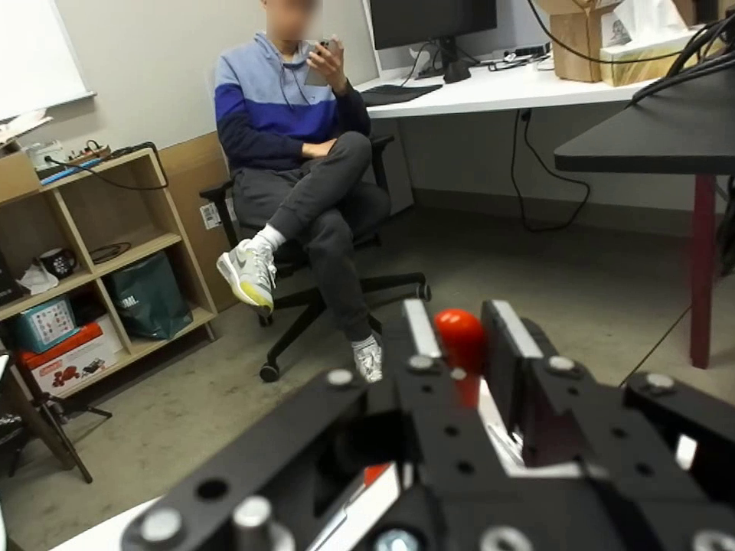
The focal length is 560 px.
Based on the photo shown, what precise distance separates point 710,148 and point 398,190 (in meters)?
2.831

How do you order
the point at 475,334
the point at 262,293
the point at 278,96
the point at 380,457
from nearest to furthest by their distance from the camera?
the point at 380,457
the point at 475,334
the point at 262,293
the point at 278,96

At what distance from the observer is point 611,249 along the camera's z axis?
2299 mm

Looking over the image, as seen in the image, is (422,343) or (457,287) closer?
(422,343)

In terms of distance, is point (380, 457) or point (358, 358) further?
point (358, 358)

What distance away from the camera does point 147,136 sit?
89.31 inches

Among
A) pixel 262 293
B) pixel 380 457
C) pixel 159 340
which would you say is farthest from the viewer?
pixel 159 340

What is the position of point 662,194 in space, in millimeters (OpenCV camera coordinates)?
(1185, -325, 2296)

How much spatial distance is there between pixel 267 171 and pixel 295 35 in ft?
1.692

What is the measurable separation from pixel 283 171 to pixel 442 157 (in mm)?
1387

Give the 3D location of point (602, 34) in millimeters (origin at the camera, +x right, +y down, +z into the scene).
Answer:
(592, -609, 1438)

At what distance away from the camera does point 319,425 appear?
105mm

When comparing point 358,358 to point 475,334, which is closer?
point 475,334

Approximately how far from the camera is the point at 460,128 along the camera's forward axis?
2.858 meters

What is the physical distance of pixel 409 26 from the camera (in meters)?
2.517

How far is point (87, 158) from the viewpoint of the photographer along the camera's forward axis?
1.957 m

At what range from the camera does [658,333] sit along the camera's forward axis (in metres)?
1.734

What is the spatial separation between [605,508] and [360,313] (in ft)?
5.425

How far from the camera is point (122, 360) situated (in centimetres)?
204.9

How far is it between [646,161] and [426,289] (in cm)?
181.6

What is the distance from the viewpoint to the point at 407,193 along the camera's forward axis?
3.285 m

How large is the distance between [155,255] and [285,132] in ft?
2.355

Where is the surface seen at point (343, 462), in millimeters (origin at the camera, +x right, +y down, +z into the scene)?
(-5, 40, 120)
